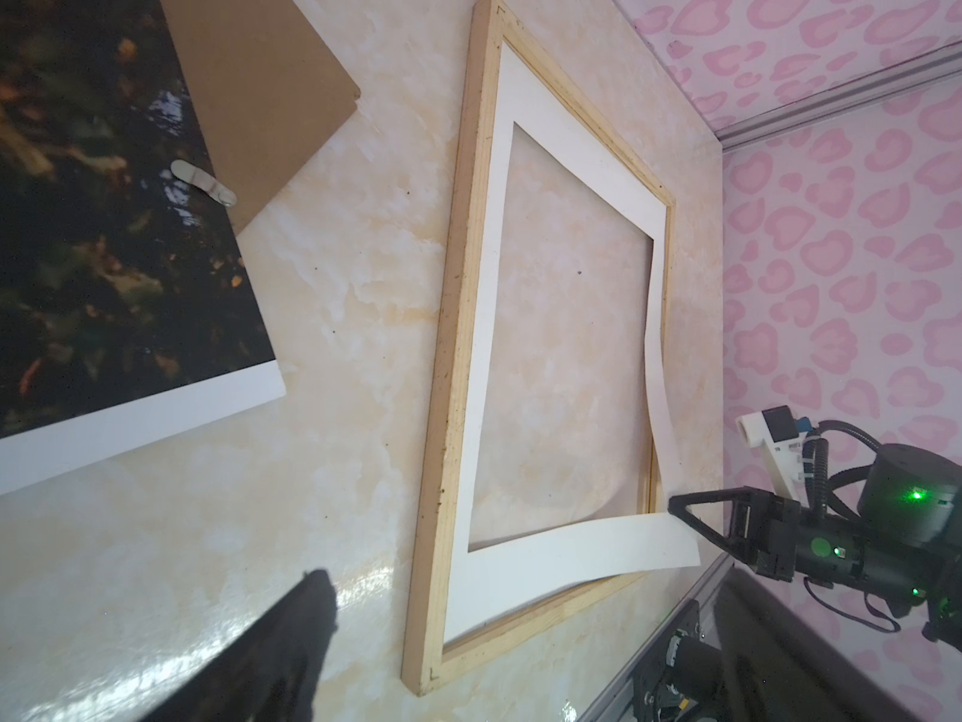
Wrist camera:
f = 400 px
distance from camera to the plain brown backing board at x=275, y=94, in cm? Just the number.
19.9
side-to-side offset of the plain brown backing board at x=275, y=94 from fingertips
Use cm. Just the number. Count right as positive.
-11.9
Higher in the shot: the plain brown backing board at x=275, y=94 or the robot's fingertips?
the plain brown backing board at x=275, y=94
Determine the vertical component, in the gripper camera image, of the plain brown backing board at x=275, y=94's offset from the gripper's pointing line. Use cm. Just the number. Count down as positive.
-10.8
